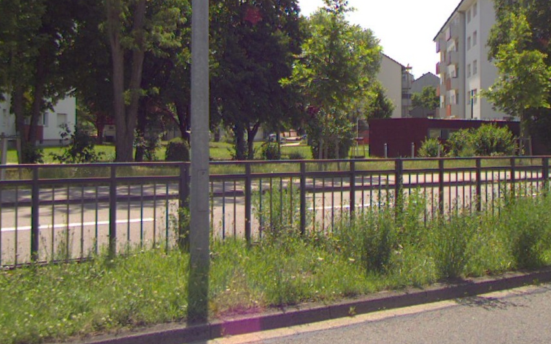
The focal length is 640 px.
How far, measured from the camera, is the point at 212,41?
25826 millimetres

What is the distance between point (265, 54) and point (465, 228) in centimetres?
2267

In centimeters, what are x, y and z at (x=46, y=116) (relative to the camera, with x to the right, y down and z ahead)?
(-2002, -474, 5501)

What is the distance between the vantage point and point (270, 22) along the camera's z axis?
96.4 feet

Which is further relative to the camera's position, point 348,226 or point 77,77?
point 77,77

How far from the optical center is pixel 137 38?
2176cm

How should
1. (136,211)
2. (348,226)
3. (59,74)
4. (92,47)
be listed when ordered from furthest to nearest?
(59,74)
(92,47)
(136,211)
(348,226)

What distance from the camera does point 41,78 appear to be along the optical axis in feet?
91.3

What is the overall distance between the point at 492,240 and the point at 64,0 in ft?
70.5

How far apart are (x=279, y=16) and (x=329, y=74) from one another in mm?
9581

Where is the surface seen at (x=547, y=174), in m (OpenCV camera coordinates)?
(4.19, 0.02, 10.02)

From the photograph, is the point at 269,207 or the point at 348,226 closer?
the point at 348,226

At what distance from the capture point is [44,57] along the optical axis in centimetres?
2440

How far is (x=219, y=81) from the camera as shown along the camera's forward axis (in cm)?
2615

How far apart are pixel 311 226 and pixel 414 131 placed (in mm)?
29739

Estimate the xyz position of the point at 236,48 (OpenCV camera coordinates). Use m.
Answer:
(-1.66, -4.99, 26.49)

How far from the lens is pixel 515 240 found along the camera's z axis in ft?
21.4

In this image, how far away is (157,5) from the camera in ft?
83.4

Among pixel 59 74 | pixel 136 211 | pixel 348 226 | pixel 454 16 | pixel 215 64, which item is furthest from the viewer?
pixel 454 16

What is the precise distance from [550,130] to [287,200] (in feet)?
106

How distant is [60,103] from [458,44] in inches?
1596

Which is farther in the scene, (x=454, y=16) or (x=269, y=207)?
(x=454, y=16)

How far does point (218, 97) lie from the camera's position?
25.8 meters
